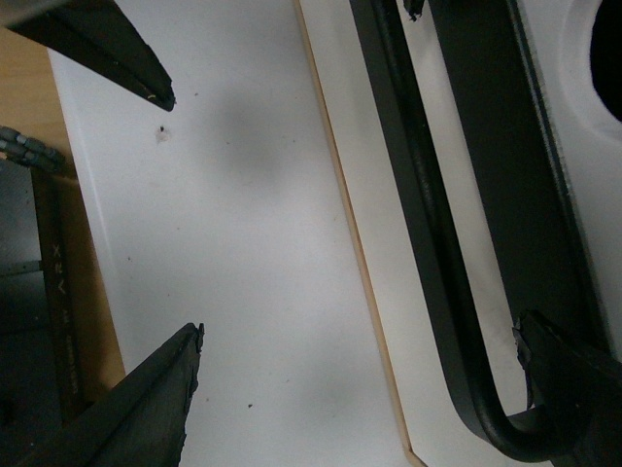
In the gripper's forward direction, the gap from the tips to the drawer at [575, 165] measures 0.01 m.
From the hand camera's perspective, the drawer at [575, 165] is offset from the gripper centerline by 0.04 m up.
The side-to-side move that centers the gripper on the drawer at [575, 165] is 0.05 m right.
